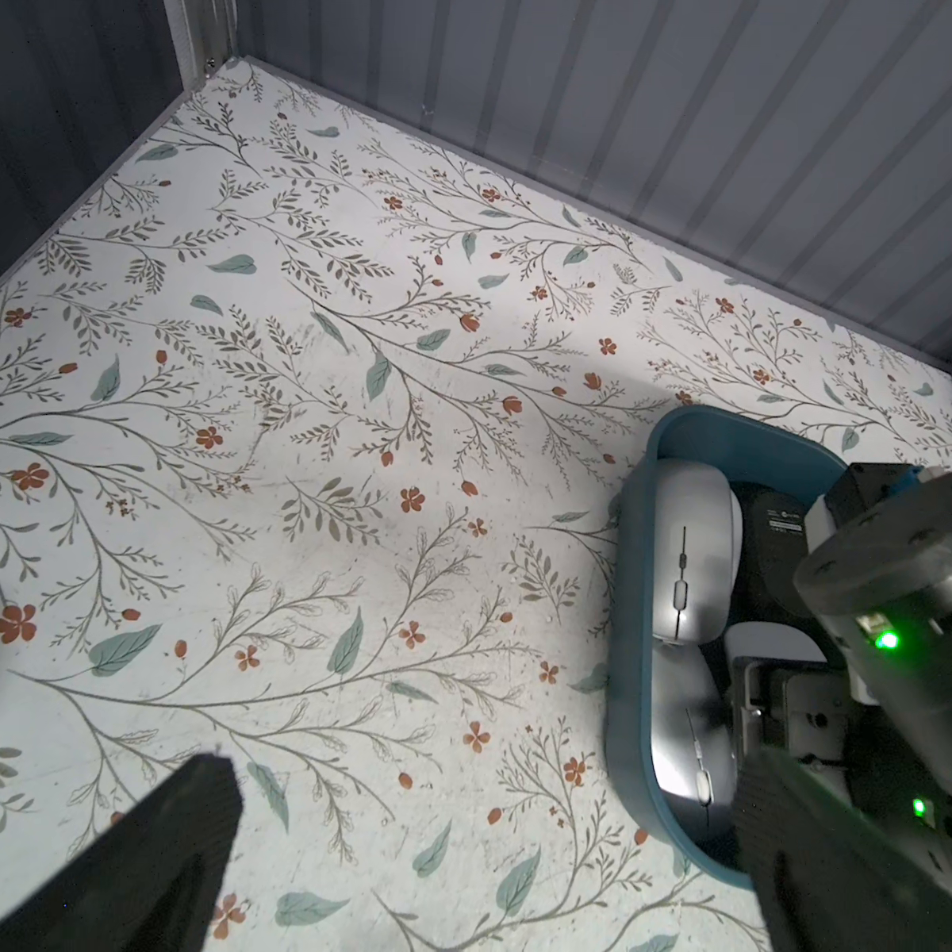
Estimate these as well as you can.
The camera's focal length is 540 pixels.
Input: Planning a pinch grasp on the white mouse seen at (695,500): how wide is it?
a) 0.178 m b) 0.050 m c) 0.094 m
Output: b) 0.050 m
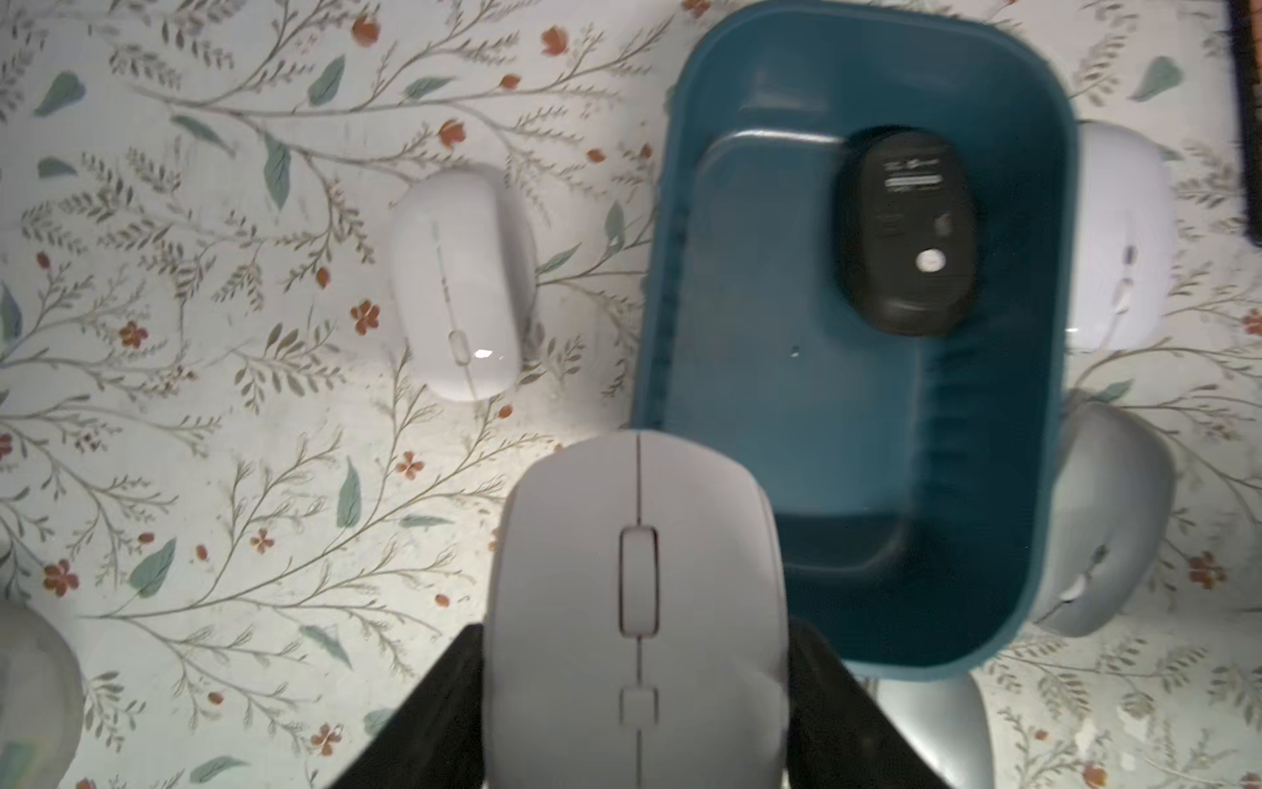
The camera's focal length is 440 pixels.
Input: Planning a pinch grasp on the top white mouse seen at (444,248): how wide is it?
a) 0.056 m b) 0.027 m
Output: a) 0.056 m
